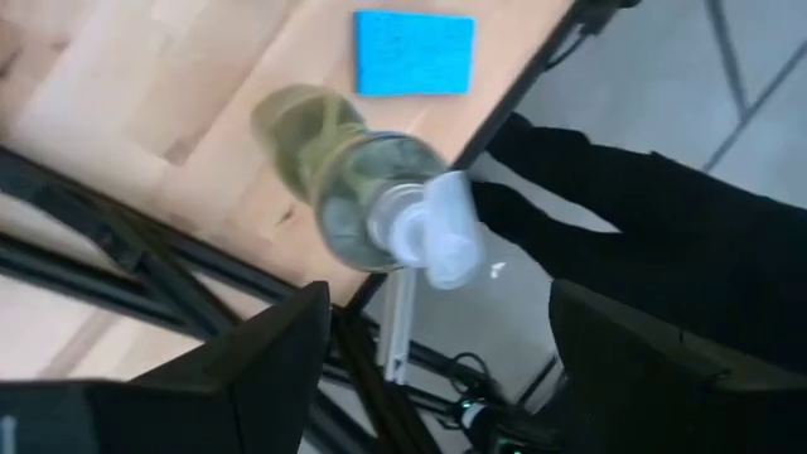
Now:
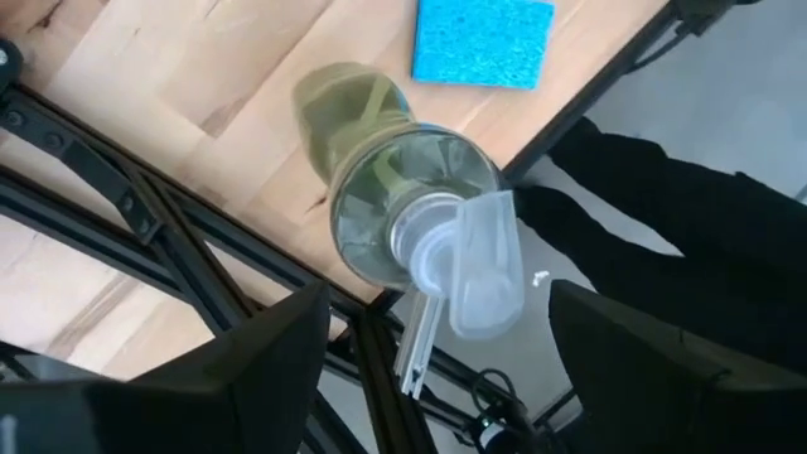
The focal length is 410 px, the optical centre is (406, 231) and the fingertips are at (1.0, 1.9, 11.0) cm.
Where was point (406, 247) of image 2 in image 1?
[385, 230]
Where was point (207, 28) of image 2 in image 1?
[162, 65]
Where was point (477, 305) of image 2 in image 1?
[446, 262]
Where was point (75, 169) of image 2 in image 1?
[47, 211]
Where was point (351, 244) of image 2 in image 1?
[338, 236]
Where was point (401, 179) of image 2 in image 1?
[372, 178]
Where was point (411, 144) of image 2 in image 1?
[373, 149]
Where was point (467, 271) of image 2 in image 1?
[436, 238]
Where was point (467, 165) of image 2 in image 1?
[422, 160]
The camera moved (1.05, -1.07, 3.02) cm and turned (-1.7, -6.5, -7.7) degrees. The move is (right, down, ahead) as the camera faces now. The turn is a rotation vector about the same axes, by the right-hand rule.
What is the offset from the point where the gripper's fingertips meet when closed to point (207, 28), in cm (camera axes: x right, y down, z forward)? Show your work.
Match in image 1: (162, 65)
Lens distortion: small
Without the rotation = (162, 65) rotated by (1.7, 6.5, 7.7) degrees = (242, 33)
Shift in x = 242 - 207 = 35 px
Pixels from centre = 242 - 406 = -164 px
Depth = (focal length × move right - pixels from centre × move ahead) / shift = (410 × 1.05 - (-164) × 3.02) / 35 = (430.5 - (-495.28)) / 35 = 925.78 / 35 = 26.5 cm
Right of the camera ≈ -13.0 cm
Down from the camera ≈ -13.2 cm
Offset = (right, down, depth) - fingertips = (-13.0, -13.2, 26.5) - (1.0, 1.9, 11.0) = (-14.0, -15.1, 15.5) cm
Between the fingers? no
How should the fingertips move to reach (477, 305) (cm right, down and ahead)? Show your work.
Match in image 1: (446, 262)
Lens distortion: small
Without the rotation = (446, 262) rotated by (1.7, 6.5, 7.7) degrees = (490, 259)
Shift in y = 259 - 305 = -46 px
Pixels from centre = 259 - 231 = 28 px
Depth = (focal length × move down - pixels from centre × move ahead) / shift = (410 × (-1.07) - 28 × 3.02) / (-46) = (-438.7 - 84.56) / (-46) = -523.26 / (-46) = 11.4 cm
Right of the camera = (x - centre x) × depth / focal length = (477 - 406) × 11.4 / 410 = 2.0 cm
Down from the camera = (y - centre y) × depth / focal length = (305 - 231) × 11.4 / 410 = 2.1 cm
Offset = (right, down, depth) - fingertips = (2.0, 2.1, 11.4) - (1.0, 1.9, 11.0) = (1.0, 0.2, 0.4) cm
Between the fingers? yes
